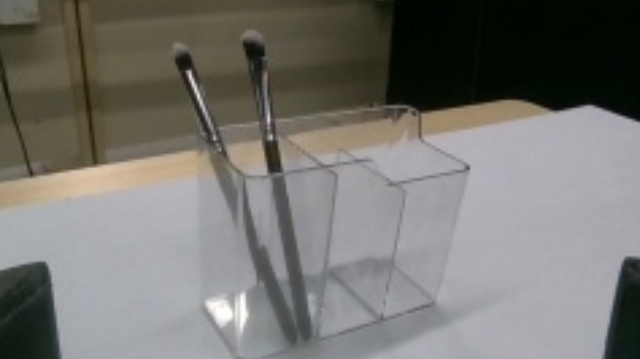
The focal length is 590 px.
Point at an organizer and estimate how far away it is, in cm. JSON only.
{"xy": [336, 228], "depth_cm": 26.8}
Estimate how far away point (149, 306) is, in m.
0.321
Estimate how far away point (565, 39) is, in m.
1.282
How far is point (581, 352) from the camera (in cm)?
30.6
